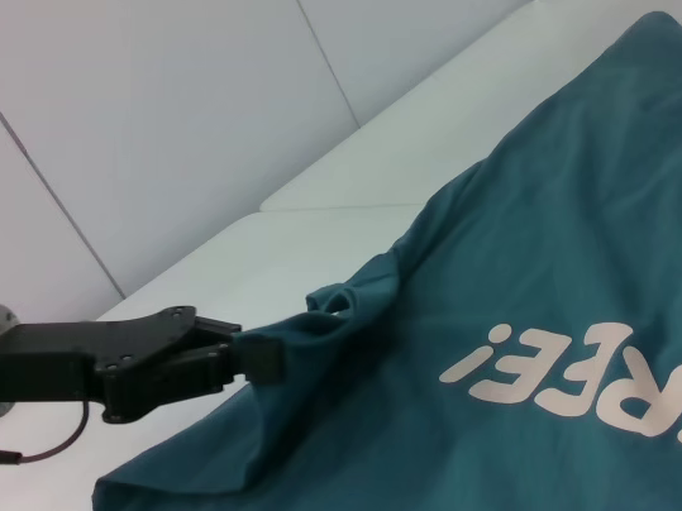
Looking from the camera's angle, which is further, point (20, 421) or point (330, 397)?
point (20, 421)

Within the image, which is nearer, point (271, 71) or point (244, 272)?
point (244, 272)

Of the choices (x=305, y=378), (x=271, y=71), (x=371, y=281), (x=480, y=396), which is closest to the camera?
(x=480, y=396)

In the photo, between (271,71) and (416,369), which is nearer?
(416,369)

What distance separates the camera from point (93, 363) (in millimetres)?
381

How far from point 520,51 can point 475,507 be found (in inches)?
29.11

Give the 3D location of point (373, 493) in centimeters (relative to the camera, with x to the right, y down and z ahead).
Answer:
(1.5, 10.8, 35.0)

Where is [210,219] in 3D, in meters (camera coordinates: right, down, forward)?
(-0.155, -0.043, 0.918)

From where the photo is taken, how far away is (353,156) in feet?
2.950

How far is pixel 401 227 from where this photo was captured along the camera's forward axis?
2.080 ft

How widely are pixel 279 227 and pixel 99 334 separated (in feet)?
1.327

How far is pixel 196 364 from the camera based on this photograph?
0.380 m

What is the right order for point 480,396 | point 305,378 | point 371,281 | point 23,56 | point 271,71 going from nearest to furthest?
point 480,396 → point 305,378 → point 371,281 → point 23,56 → point 271,71

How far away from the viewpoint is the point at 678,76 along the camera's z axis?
0.597 metres

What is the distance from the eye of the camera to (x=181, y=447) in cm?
45.0

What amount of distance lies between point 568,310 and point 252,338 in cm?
16.6

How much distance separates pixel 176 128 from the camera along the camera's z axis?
34.91 inches

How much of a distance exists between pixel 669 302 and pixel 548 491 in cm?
12.2

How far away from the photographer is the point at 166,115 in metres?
0.879

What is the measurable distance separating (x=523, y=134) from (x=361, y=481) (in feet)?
1.261

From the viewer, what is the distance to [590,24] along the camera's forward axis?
89.1 centimetres

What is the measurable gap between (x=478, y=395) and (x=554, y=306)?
7.3 cm

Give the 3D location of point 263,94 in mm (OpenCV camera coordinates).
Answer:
(-95, -199, 943)
